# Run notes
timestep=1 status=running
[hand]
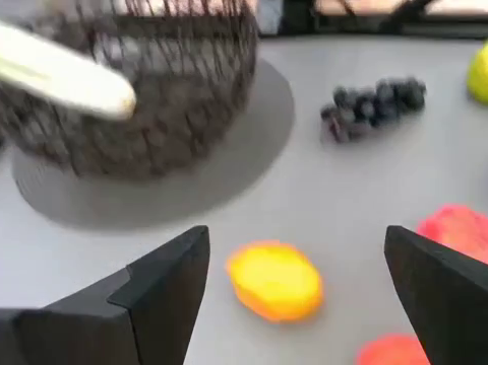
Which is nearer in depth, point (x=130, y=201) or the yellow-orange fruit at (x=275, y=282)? The yellow-orange fruit at (x=275, y=282).
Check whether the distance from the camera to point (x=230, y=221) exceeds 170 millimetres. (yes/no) Yes.
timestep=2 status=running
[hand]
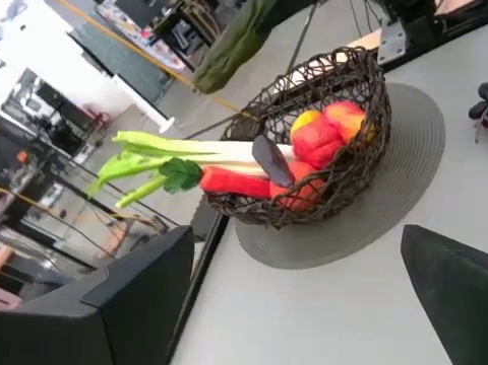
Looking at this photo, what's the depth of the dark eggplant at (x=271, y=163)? About 436 millimetres.
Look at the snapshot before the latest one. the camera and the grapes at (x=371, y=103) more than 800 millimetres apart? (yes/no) No.
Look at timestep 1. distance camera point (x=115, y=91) About 408 millimetres.
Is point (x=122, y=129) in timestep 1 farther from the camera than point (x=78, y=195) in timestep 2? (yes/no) No.
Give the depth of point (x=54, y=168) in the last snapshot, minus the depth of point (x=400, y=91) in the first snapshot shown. 2578 millimetres.
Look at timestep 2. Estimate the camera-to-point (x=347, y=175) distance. About 370 millimetres.
